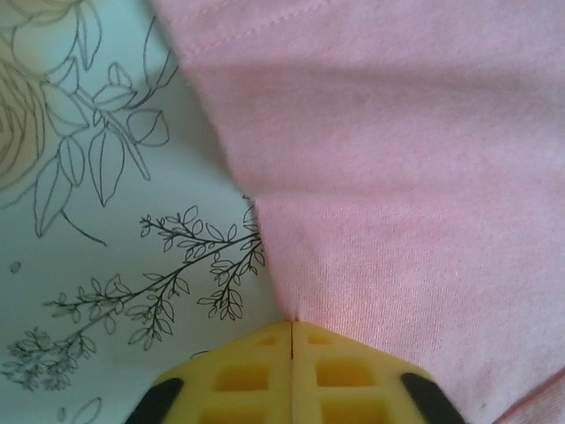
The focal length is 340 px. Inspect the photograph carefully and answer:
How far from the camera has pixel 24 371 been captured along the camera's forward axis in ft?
0.293

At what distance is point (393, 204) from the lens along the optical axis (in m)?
0.089

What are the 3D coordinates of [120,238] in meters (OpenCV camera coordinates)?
(-0.041, 0.006, 0.084)

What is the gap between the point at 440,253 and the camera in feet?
0.305

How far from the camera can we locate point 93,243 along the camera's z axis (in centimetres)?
8.4

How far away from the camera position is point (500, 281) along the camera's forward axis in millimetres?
97

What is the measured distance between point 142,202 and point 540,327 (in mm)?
118

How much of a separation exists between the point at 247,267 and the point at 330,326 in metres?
0.029

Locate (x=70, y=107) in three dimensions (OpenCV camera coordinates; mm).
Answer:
(-49, -24, 77)

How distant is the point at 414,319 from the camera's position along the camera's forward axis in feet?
0.317

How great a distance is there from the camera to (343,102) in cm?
8.2

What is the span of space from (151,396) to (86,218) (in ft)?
0.149

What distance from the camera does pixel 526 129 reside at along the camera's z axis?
0.088 metres

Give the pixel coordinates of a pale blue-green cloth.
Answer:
(88, 221)

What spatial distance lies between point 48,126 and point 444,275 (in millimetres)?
106
